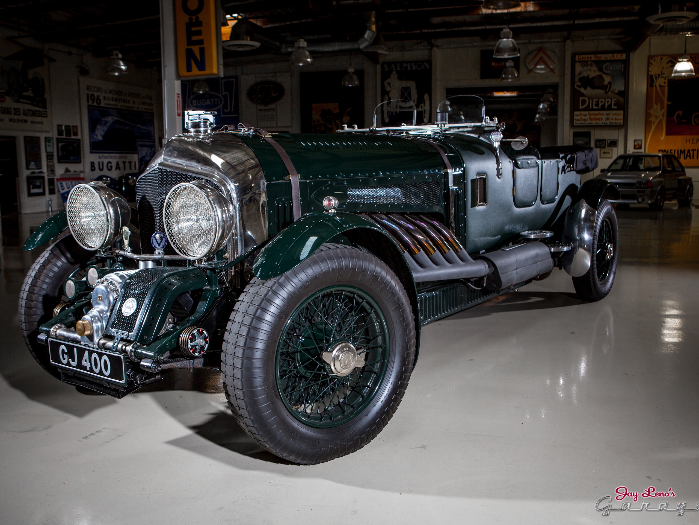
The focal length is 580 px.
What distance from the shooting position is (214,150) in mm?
2380

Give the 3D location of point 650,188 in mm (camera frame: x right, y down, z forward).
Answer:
(6262, -1531, 12259)

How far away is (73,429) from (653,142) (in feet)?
56.8

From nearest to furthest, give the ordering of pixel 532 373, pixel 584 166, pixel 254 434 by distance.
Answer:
pixel 254 434
pixel 532 373
pixel 584 166

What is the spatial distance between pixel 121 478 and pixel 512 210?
2994 mm

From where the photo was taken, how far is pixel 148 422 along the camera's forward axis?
2.49 metres

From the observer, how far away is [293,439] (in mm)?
2007

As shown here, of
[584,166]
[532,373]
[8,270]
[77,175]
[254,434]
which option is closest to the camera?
[254,434]

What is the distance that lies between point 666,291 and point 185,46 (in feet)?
17.1

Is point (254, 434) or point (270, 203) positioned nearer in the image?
point (254, 434)

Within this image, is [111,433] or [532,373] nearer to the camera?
[111,433]

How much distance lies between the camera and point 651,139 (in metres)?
16.3

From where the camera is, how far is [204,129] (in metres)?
2.57

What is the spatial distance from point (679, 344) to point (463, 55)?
1517cm

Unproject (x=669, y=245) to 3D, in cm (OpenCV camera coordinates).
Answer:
(406, -22, 748)

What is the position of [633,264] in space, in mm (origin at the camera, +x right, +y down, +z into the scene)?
(2988, 19, 6188)

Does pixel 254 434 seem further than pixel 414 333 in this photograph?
No

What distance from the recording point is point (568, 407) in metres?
2.62

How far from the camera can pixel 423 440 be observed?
7.59ft

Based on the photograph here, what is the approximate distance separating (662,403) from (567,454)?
76cm

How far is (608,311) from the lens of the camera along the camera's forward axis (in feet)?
14.0

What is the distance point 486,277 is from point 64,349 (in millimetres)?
2285

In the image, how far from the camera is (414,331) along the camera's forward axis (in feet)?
7.82
